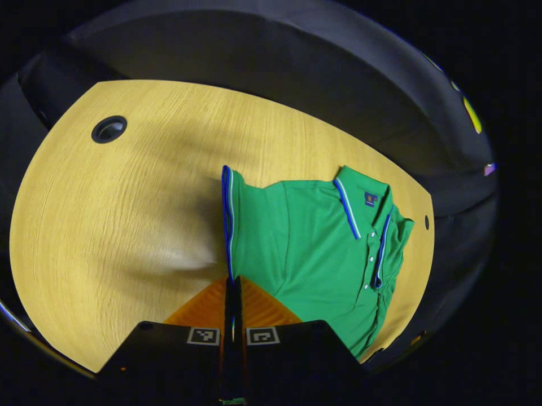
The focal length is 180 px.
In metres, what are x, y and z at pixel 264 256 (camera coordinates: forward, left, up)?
(0.188, 0.005, -0.065)

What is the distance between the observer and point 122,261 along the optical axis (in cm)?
12.5

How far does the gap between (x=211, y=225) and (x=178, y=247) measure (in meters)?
0.04

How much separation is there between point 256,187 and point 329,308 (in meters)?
0.21

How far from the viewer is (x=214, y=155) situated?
0.20 m

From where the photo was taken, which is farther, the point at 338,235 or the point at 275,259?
the point at 338,235

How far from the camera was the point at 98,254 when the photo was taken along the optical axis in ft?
0.37

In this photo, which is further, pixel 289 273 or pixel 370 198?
pixel 370 198

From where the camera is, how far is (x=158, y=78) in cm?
19.7

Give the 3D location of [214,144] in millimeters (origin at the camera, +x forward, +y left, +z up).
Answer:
(209, 68, 85)

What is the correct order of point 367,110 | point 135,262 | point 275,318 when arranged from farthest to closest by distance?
point 367,110 → point 135,262 → point 275,318

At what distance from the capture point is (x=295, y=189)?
9.14 inches

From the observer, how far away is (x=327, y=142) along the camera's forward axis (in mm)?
300

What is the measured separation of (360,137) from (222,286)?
40.6 centimetres

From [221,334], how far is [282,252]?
14.1 centimetres

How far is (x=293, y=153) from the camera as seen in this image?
10.05 inches

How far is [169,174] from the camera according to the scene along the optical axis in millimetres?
174

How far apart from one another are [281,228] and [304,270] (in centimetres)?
6.6

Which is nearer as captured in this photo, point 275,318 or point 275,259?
point 275,318

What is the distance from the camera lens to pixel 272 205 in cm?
21.2

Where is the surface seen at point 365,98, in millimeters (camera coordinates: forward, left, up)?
(229, -173, 199)

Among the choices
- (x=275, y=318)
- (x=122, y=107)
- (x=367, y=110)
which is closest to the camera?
(x=275, y=318)

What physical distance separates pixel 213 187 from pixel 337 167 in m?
0.21
